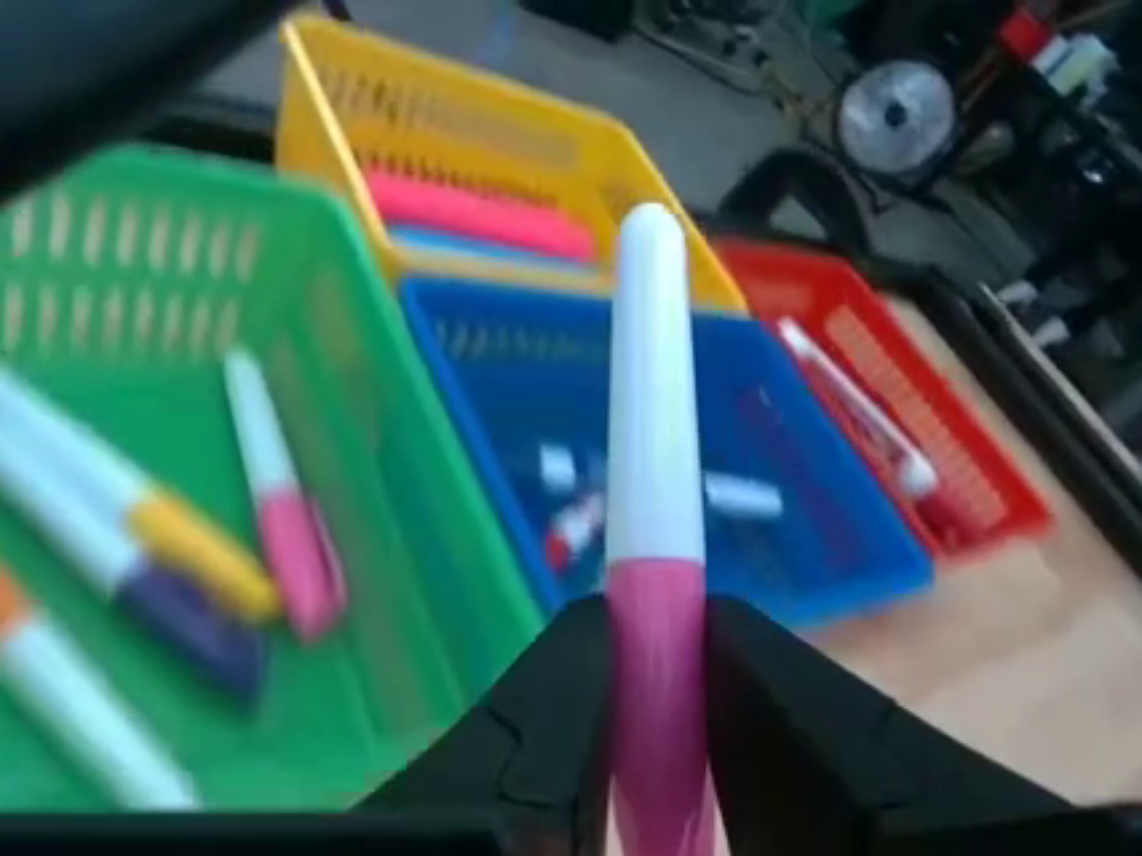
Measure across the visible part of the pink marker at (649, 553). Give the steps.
Real size ~ 1.2 cm
Edge pixels: (607, 555), (703, 552)
Size in pixels = sqrt((703 - 607)**2 + (555 - 552)**2) = 96 px
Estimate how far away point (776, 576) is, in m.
0.303
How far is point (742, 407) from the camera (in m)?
0.314
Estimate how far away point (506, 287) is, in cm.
23.6
